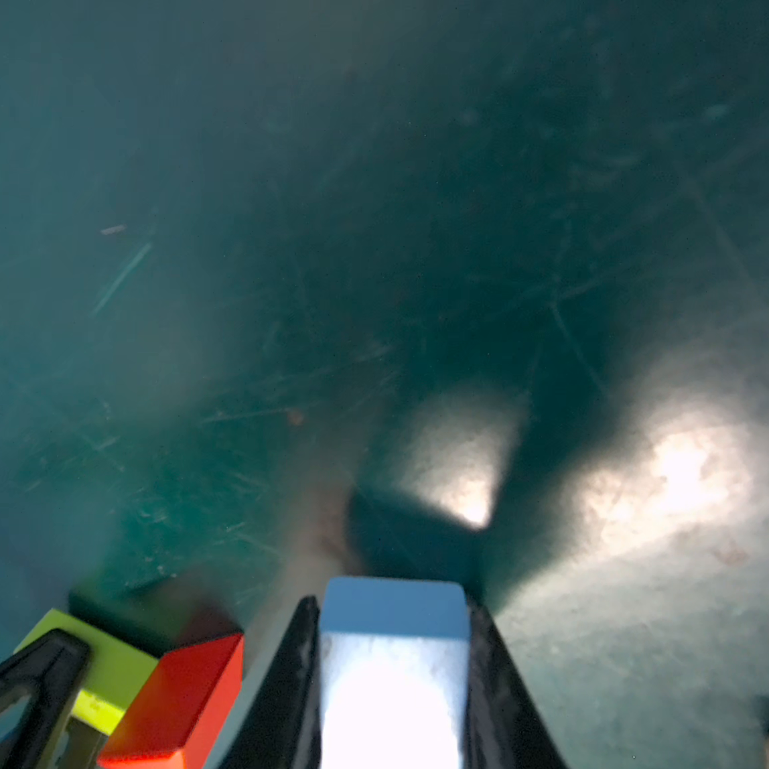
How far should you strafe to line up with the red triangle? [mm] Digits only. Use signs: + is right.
-53
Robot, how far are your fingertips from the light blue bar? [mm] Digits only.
15
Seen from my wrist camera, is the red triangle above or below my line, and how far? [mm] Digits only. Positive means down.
28
